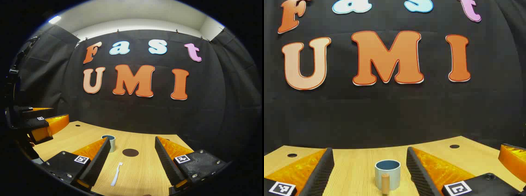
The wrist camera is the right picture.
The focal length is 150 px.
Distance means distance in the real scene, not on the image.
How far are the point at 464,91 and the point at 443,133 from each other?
10.92 inches

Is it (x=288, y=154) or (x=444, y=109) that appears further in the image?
(x=444, y=109)

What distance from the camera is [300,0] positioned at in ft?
1.838

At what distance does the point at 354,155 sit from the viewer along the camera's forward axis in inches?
23.58

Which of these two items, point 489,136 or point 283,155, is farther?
point 489,136

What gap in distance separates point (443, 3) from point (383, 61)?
24.08 inches

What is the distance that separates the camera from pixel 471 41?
2.407 ft

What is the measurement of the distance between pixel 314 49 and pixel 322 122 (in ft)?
1.364

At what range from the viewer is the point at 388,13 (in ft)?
2.165

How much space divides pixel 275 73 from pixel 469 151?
103.8cm

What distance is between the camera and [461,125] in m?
0.776

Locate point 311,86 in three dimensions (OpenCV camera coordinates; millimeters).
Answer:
(-384, -55, 607)

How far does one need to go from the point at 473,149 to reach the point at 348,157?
1.847 feet

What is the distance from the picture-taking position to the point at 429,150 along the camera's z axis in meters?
0.631

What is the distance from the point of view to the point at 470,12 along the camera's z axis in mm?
697

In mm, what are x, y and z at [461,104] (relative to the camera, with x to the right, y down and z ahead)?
(368, 42, 762)

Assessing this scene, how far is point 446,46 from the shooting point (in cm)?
72.2

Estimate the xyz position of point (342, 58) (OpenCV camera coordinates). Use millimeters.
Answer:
(-242, -210, 635)

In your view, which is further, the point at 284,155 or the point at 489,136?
the point at 489,136

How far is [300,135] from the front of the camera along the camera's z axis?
62.7cm

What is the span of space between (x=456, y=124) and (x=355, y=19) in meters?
0.825
